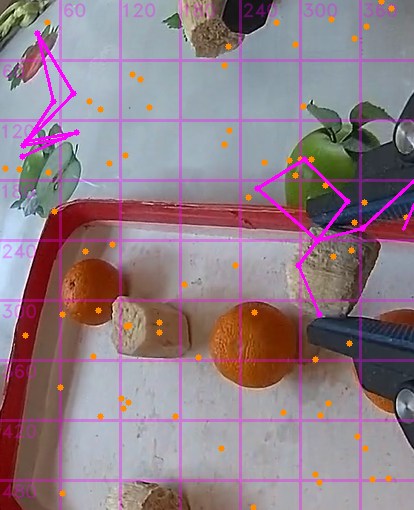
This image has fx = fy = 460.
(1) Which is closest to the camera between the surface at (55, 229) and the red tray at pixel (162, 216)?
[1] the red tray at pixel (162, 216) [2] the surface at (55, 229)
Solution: [1] the red tray at pixel (162, 216)
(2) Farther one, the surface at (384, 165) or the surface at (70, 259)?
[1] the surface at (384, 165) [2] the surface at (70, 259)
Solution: [2] the surface at (70, 259)
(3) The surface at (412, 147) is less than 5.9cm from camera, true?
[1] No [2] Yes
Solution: [1] No
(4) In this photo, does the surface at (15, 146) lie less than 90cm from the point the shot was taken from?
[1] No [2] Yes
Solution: [2] Yes
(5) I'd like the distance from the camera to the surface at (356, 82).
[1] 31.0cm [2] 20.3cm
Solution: [2] 20.3cm
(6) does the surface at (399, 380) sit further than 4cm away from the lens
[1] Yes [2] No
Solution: [1] Yes
